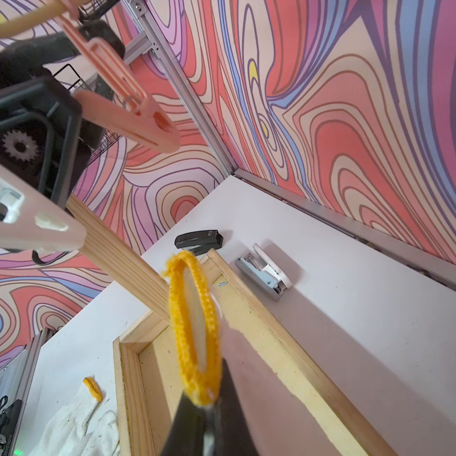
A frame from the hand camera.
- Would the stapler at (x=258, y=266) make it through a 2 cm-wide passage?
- no
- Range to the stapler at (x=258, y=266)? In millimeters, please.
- 420 mm
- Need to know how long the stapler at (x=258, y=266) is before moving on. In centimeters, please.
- 9.0 cm
